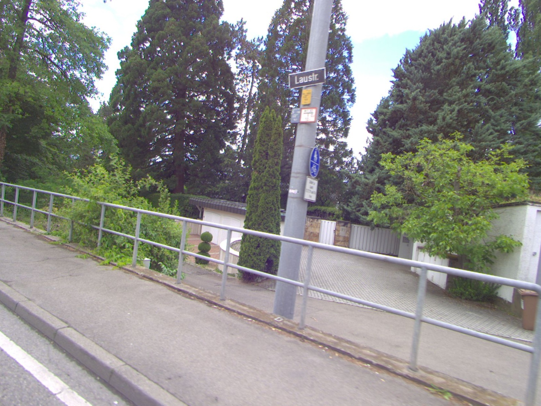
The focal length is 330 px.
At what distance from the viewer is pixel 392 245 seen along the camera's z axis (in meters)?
20.0

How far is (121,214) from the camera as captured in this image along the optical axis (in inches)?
259

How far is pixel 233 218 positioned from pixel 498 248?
15465 mm

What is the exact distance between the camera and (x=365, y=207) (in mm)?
16477

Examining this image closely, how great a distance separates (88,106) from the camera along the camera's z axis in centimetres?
1802

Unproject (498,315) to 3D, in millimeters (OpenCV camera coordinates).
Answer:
(6373, 3030, 9091)

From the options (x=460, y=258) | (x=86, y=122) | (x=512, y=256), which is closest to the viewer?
(x=512, y=256)

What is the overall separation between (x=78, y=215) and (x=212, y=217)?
57.3ft

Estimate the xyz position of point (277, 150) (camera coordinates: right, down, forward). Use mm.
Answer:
(239, -1733, 11466)

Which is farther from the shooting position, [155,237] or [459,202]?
[459,202]

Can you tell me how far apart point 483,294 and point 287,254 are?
344 inches

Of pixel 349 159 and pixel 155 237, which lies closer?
pixel 155 237

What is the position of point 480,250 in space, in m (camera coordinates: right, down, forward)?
(6.22, 1.35, 9.71)

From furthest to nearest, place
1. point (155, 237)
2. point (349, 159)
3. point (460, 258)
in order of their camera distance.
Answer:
point (349, 159) > point (460, 258) > point (155, 237)

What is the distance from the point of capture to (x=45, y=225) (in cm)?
982

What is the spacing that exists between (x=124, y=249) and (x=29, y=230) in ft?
11.7

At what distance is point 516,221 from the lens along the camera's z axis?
9.87 meters

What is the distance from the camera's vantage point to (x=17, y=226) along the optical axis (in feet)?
29.7

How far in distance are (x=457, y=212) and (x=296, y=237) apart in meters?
8.52

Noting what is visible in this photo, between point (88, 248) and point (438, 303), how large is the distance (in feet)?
32.1

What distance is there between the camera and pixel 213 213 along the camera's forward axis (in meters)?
24.8

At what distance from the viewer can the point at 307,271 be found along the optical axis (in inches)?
523

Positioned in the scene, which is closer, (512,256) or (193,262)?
(512,256)
